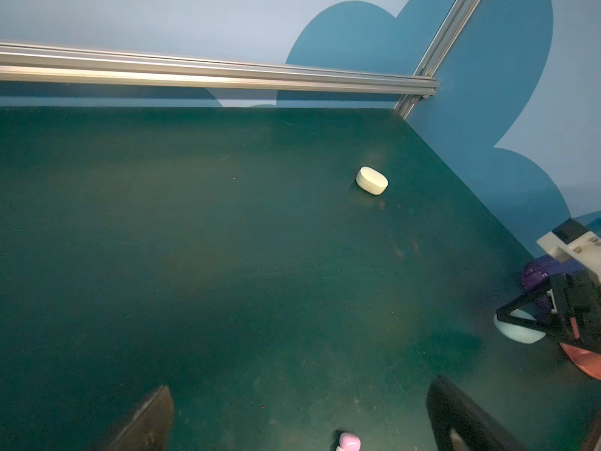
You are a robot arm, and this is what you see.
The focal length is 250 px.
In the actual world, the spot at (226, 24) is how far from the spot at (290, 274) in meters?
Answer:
0.401
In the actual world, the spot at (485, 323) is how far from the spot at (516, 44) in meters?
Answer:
0.539
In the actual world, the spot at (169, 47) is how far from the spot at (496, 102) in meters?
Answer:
0.678
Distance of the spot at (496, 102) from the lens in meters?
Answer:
0.613
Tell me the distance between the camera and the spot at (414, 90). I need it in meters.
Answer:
0.687
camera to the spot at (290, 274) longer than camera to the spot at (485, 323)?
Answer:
Nope.
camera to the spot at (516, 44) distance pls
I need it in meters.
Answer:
0.571
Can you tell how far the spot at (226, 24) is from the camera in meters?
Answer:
0.447
